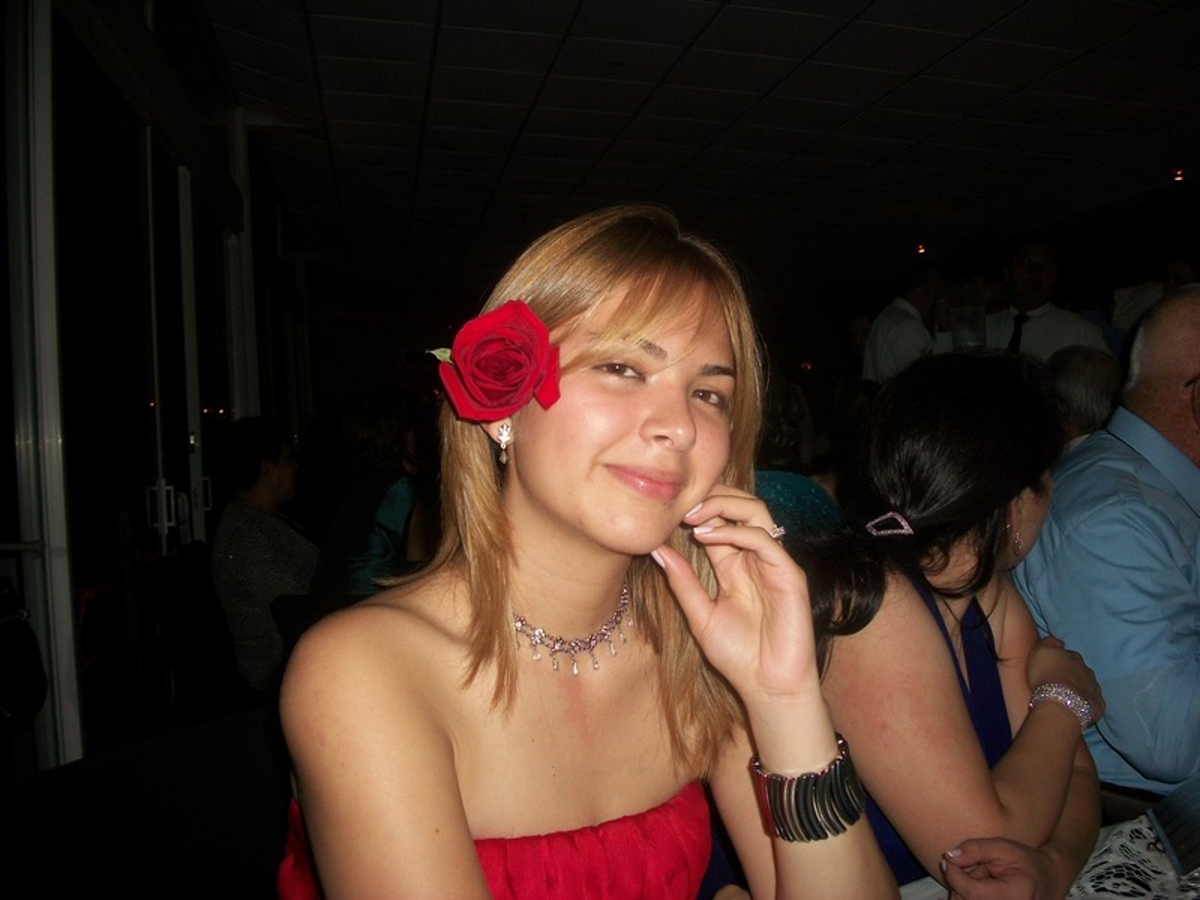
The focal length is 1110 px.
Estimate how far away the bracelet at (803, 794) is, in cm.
70.5
